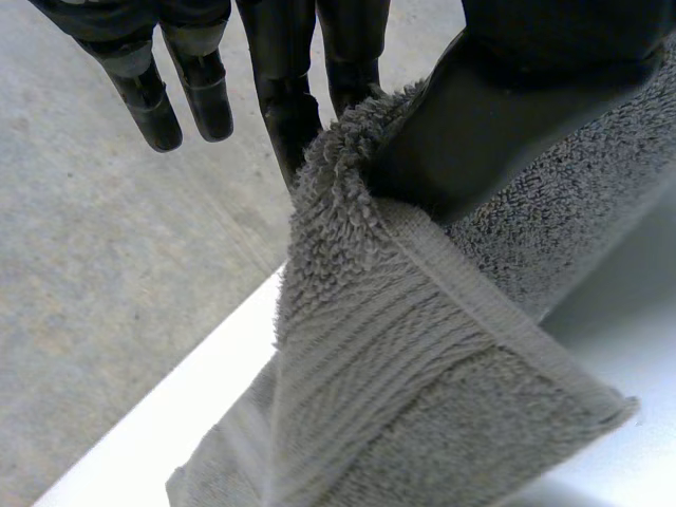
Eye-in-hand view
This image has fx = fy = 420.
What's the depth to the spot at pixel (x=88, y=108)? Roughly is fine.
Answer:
Measured from the camera, the spot at pixel (x=88, y=108) is 61 centimetres away.
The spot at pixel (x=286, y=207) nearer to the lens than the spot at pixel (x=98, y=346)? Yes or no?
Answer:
no
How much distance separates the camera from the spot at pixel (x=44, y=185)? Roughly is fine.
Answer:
The depth of the spot at pixel (x=44, y=185) is 58 centimetres.
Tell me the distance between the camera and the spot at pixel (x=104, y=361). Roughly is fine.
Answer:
The camera is separated from the spot at pixel (x=104, y=361) by 61 centimetres.
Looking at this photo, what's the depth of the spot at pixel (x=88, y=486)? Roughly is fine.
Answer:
Relative to the camera, the spot at pixel (x=88, y=486) sits at a depth of 51 centimetres.
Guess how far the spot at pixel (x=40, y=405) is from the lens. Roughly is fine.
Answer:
Seen from the camera, the spot at pixel (x=40, y=405) lies at a depth of 57 centimetres.
